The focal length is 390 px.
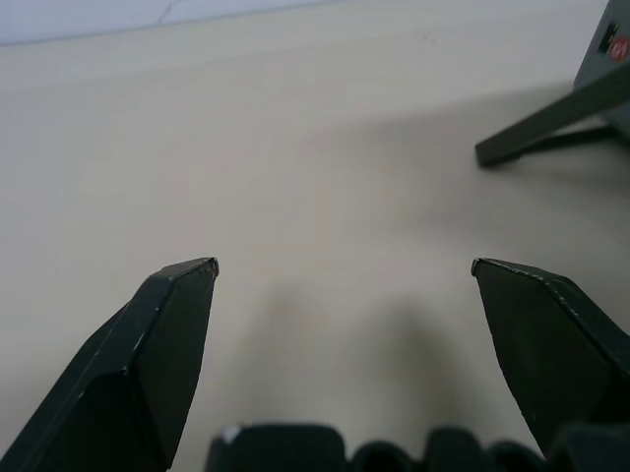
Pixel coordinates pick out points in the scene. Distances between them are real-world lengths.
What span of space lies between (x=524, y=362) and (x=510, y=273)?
0.02 meters

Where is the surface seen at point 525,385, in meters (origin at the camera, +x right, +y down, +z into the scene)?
(0.043, 0.030, 0.079)

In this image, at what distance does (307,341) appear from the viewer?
119 millimetres

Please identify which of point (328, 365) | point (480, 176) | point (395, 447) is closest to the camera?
point (395, 447)

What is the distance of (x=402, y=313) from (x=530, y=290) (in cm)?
4.9

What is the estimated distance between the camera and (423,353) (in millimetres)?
111

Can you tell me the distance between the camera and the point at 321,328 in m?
0.12

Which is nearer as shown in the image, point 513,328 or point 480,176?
point 513,328

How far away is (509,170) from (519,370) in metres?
0.12

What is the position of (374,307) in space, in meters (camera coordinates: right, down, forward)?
(0.019, 0.022, 0.125)

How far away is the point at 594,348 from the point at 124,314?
77 millimetres

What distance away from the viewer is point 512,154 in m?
0.18

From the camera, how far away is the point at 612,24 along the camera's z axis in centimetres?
16.2

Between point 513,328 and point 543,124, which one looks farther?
point 543,124

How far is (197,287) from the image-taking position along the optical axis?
8.5 centimetres

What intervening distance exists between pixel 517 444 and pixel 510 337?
0.03 m

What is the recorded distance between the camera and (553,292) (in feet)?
0.24

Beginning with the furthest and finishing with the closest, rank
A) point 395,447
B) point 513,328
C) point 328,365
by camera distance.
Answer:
point 328,365 → point 513,328 → point 395,447

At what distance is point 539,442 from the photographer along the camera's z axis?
0.07m

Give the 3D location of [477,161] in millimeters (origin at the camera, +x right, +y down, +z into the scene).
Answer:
(75, -36, 180)

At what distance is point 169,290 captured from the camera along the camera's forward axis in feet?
0.23

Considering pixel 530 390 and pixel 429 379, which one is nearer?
pixel 530 390
